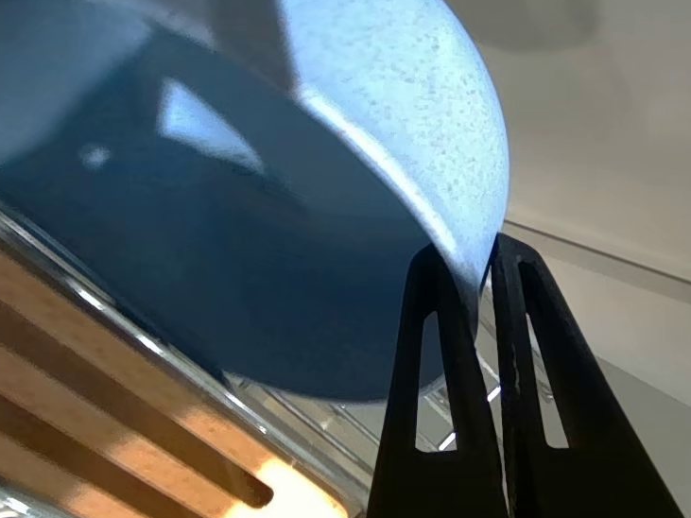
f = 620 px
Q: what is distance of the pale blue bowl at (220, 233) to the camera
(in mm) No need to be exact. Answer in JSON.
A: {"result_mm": 195}
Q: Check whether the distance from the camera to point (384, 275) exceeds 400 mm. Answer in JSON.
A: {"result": false}
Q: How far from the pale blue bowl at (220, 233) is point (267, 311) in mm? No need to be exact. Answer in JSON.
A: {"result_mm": 28}
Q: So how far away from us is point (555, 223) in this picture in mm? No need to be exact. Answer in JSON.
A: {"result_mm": 410}
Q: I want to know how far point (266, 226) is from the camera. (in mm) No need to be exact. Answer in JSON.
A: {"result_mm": 193}
